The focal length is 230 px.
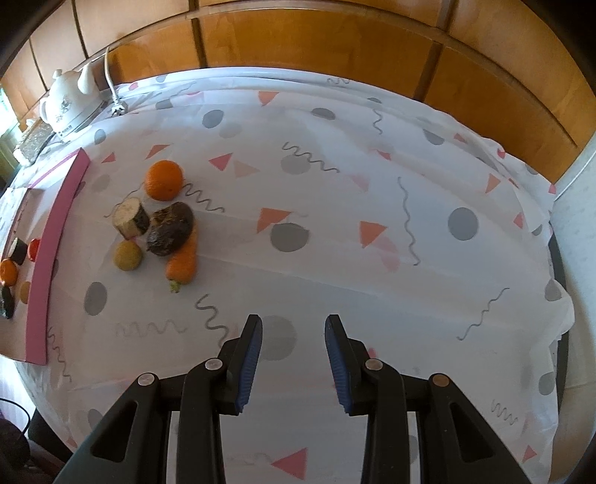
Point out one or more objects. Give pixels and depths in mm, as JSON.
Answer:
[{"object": "yellowish fruit", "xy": [127, 254], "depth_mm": 149}, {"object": "carrot", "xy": [183, 262], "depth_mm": 152}, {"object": "dark fruit", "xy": [171, 228], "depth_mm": 143}, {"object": "cut cylinder", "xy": [130, 218], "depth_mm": 157}]

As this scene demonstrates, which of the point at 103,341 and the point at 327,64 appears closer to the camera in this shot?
the point at 103,341

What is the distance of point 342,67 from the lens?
25.4 cm

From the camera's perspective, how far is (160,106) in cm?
23.4

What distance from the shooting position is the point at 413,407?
0.061m

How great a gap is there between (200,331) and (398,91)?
407 millimetres

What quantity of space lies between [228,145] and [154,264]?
0.151 m

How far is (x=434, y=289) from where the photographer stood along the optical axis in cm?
16.4

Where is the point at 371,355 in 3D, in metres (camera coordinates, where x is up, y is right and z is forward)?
(-0.066, 0.055, 0.144)

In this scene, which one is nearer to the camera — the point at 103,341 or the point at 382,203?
the point at 103,341

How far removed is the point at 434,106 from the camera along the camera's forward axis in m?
0.254

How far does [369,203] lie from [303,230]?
0.230 feet

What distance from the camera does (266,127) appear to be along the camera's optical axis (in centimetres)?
23.5

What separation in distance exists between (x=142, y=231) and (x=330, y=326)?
178 mm

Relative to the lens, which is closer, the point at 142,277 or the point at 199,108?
the point at 142,277

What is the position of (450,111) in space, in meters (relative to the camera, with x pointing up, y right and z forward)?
(0.241, 0.257, 0.247)

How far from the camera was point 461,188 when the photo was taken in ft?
0.683

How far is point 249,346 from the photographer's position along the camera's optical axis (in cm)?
8.9
